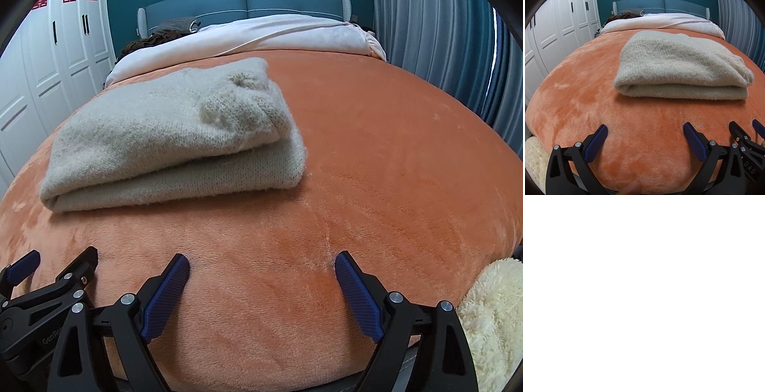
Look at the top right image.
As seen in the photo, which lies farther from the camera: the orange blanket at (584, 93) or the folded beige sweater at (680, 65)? the orange blanket
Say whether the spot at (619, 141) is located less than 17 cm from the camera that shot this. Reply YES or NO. YES
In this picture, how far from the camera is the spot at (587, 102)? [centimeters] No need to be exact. 13 cm
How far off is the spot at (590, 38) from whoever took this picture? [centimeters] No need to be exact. 127 cm
